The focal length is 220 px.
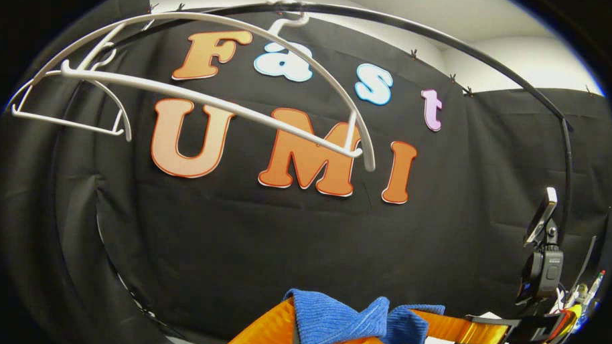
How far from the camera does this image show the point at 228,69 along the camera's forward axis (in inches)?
26.61

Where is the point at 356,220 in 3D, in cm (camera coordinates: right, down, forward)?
(18.6, 19.9, 74.9)

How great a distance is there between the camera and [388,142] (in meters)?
0.794

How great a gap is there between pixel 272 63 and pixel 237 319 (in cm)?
121.1

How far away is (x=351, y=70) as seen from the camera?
80.8 centimetres

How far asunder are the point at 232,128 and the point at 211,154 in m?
0.122

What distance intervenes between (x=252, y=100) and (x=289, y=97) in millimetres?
130

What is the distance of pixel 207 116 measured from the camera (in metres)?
0.660

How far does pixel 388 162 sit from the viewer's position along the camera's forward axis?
0.783m

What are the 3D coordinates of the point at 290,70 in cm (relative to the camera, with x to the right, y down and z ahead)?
(-5.9, -44.2, 73.2)

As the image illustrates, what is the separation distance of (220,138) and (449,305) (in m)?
1.327

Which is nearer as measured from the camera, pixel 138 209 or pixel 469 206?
pixel 138 209

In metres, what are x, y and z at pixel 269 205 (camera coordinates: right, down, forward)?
(-0.124, 0.128, 0.707)

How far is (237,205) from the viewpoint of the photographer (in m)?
0.688

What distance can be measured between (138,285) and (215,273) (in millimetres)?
436

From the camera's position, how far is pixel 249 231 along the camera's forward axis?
69.6 centimetres

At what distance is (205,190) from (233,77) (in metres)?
0.468

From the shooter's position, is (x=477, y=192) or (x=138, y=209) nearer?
(x=138, y=209)

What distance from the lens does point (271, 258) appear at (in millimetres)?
708

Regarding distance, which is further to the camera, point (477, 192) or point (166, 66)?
point (477, 192)

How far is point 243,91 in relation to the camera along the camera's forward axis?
68.7 centimetres
